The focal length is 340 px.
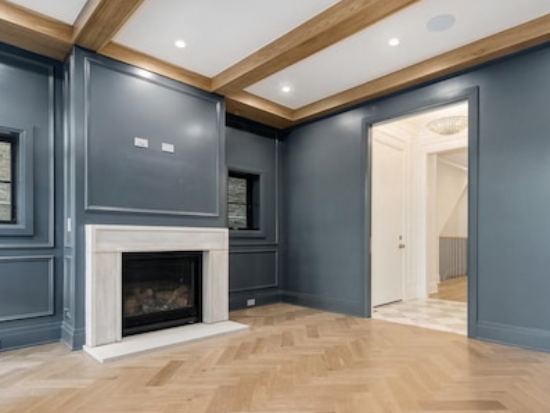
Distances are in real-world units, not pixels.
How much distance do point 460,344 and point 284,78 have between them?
11.4 feet

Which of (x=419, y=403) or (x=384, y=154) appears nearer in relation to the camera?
(x=419, y=403)

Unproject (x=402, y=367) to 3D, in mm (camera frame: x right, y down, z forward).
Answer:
(1009, 1276, 2484)

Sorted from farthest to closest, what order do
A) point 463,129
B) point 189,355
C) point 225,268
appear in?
point 463,129 > point 225,268 > point 189,355

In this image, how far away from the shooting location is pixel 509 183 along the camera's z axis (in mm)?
3140

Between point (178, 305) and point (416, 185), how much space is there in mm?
4209

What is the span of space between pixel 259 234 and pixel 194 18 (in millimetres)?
2950

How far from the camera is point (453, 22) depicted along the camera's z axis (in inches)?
118

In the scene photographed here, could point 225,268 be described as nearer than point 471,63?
No

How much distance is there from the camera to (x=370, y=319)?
4112 millimetres

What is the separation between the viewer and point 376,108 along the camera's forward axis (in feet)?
14.4

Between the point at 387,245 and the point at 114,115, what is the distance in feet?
12.7

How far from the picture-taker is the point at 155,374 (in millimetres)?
2530

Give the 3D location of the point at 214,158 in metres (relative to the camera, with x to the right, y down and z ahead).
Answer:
(-0.71, -0.55, 4.35)

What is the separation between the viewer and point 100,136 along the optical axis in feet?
11.8

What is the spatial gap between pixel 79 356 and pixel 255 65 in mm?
3192

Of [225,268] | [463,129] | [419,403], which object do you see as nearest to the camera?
[419,403]

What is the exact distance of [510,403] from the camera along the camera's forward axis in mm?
1847

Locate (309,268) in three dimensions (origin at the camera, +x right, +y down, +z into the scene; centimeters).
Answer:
(54, 95, 501)

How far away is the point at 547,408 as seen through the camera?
1.77 m

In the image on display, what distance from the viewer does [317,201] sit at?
16.4ft

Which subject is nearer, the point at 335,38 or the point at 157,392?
the point at 157,392

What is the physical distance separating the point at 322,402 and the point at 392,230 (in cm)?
366
